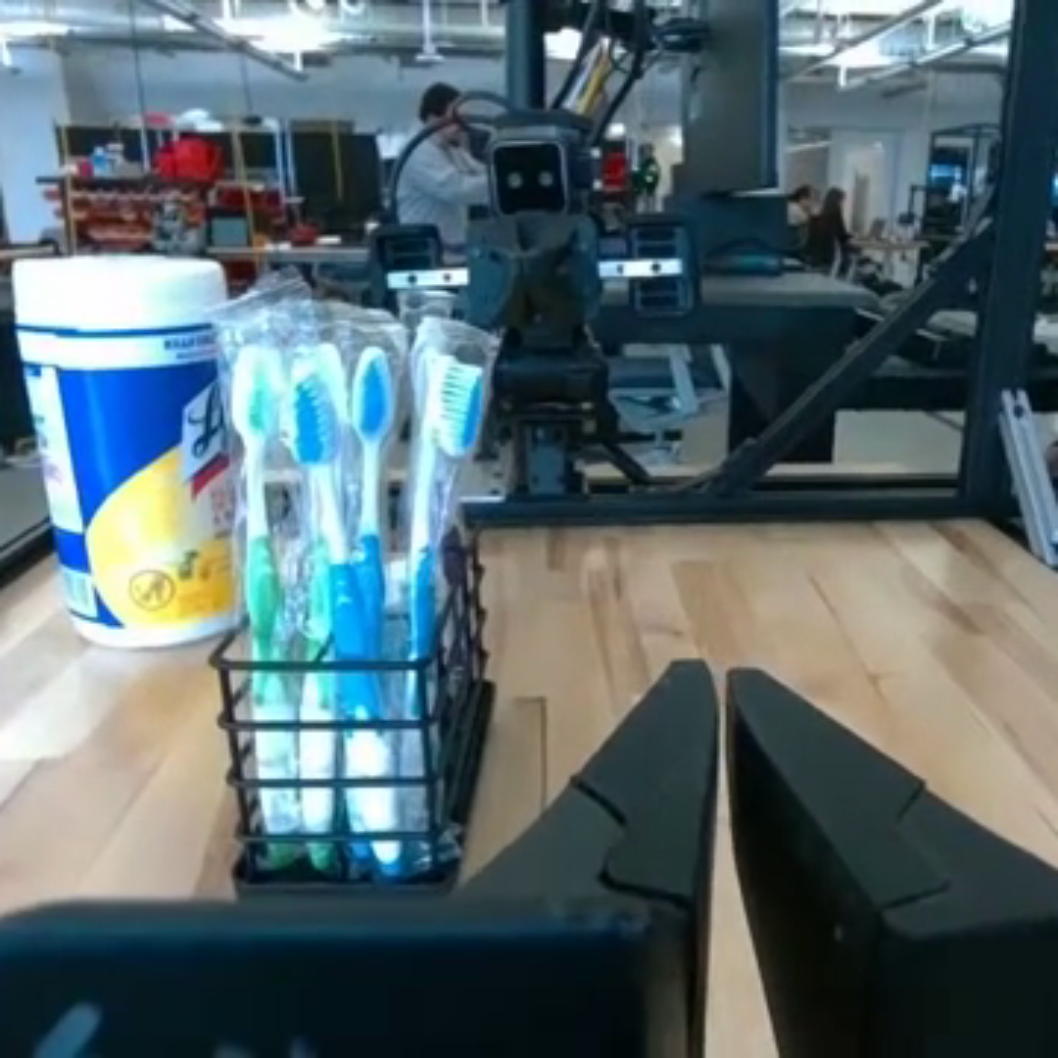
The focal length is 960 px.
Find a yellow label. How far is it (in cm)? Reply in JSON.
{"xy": [157, 527], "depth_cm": 53.0}
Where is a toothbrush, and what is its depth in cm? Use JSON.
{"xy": [318, 371], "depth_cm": 31.9}
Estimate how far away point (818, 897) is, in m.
0.070
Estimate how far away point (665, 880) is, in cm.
6.1
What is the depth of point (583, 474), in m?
0.793
